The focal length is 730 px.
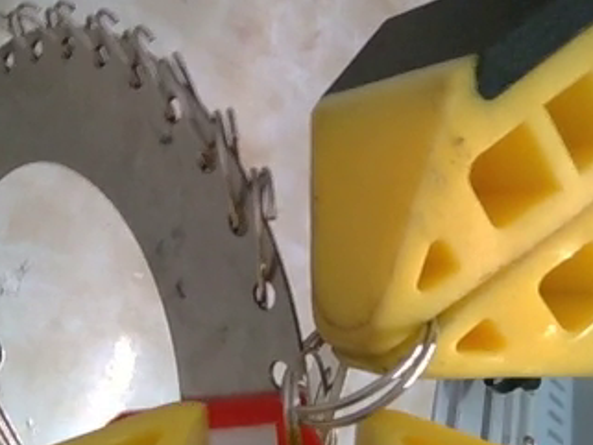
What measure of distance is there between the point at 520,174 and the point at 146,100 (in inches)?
2.25

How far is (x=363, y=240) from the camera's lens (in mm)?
96

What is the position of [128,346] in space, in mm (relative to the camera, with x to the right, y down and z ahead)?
(-59, 43, 256)

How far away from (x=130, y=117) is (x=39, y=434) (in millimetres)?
147

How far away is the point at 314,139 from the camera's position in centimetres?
11.0

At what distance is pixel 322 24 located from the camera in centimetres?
38.8

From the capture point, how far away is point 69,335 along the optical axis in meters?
0.241

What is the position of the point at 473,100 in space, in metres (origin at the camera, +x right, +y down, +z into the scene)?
(0.021, -0.015, 0.087)

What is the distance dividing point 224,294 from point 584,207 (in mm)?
51

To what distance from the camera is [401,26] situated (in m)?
0.122

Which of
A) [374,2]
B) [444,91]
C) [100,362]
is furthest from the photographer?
[374,2]

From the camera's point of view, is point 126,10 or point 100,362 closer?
point 100,362

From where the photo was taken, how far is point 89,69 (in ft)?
0.399

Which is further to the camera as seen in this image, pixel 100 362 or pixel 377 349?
pixel 100 362

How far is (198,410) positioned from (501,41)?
0.188ft

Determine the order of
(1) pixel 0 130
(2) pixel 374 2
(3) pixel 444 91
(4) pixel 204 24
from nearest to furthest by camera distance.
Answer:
(3) pixel 444 91
(1) pixel 0 130
(4) pixel 204 24
(2) pixel 374 2

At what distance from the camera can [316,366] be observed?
102 mm

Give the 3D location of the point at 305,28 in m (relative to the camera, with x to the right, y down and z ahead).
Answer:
(0.005, -0.102, 0.375)

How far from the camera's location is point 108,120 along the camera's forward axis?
12.0 cm

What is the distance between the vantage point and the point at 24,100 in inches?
5.39

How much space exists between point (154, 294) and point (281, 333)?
17.5cm

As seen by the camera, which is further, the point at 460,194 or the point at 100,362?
the point at 100,362
